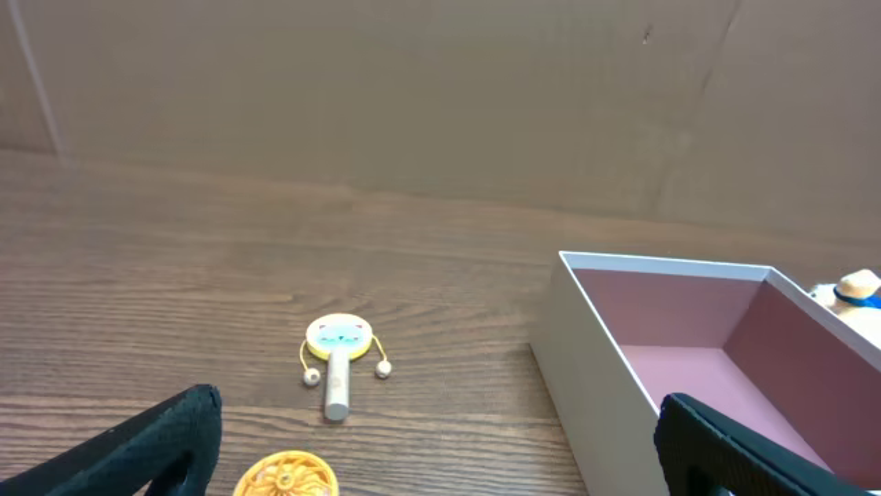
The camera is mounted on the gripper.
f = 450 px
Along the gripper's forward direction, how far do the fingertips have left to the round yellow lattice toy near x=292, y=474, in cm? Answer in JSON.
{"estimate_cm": 8.2}

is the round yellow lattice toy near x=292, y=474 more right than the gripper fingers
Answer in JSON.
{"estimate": false}

